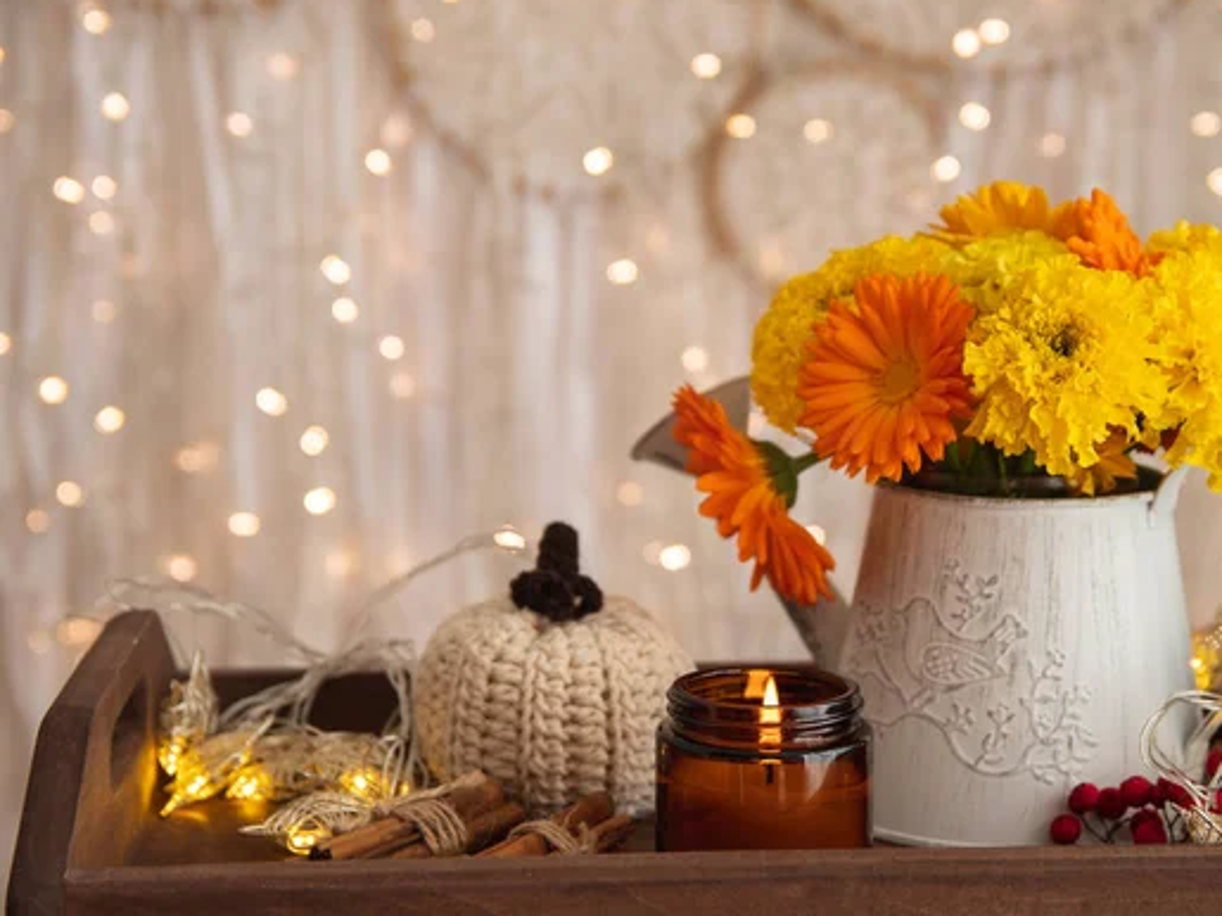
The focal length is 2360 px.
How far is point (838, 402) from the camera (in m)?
0.794
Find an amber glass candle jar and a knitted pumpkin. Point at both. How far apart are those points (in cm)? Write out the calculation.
Amber glass candle jar: pixel (762, 762), depth ≈ 76.4 cm
Knitted pumpkin: pixel (549, 687), depth ≈ 85.1 cm
Offset in the image plane ≈ 7.7 cm
Depth offset = 85.1 - 76.4 = 8.7 cm
Distance = √(offset in the image plane² + depth offset²) = √(7.7² + 8.7²) = 11.6 cm
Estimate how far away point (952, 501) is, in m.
0.815
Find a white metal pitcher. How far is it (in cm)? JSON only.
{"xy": [1012, 644], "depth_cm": 81.0}
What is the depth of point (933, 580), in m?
0.818
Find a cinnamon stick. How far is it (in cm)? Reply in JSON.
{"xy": [565, 819], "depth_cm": 81.3}
